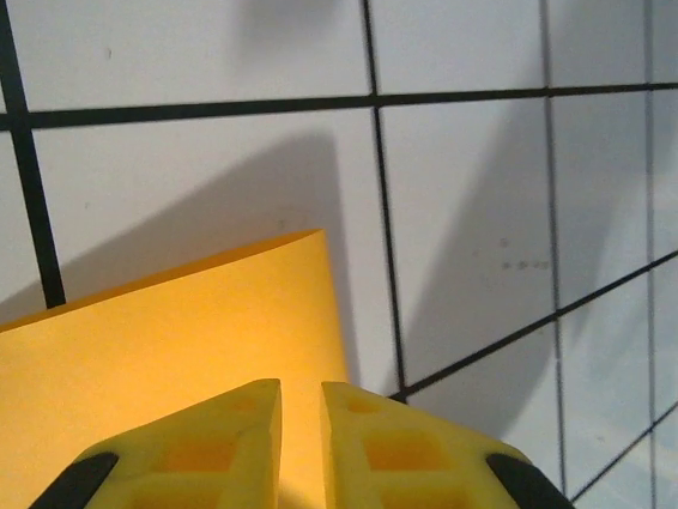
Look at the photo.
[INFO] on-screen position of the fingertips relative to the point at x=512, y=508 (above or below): Above.
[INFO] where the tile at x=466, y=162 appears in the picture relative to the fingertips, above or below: Above.
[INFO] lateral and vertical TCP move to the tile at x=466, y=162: Right: 2.5 inches and up: 0.7 inches.
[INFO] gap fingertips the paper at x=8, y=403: 2.4 inches.
